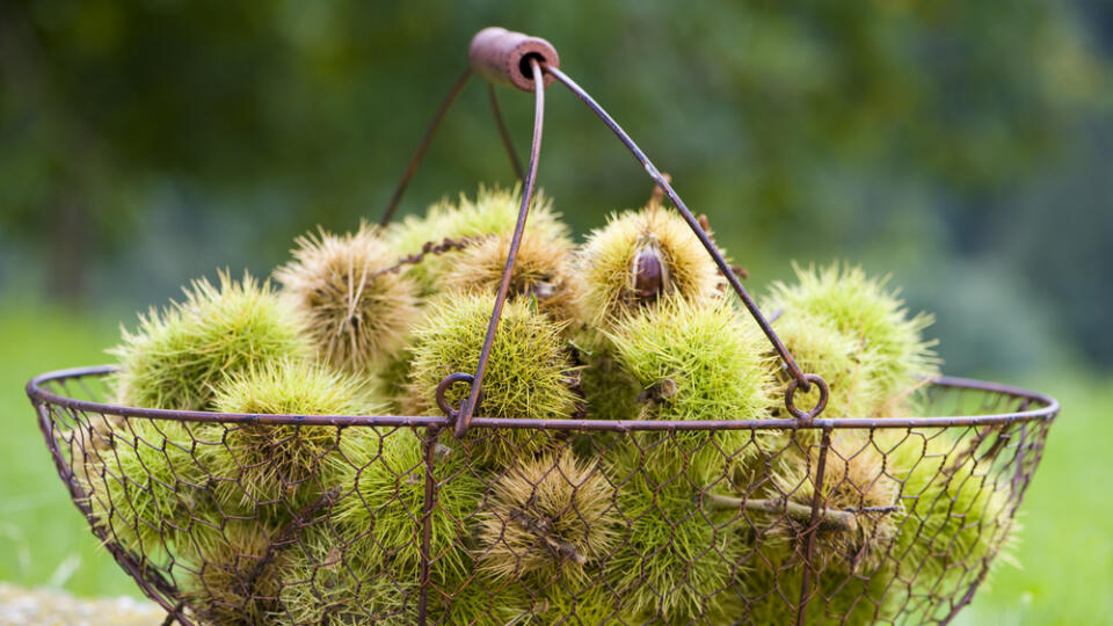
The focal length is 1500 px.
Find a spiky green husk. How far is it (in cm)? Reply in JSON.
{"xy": [204, 343], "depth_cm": 61.0}
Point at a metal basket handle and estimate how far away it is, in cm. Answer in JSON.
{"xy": [535, 79], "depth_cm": 61.0}
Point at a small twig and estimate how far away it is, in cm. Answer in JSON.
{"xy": [786, 509], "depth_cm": 55.9}
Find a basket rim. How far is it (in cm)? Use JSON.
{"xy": [444, 421], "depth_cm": 52.7}
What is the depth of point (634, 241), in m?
0.600
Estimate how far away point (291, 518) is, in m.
0.582
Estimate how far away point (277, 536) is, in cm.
57.3
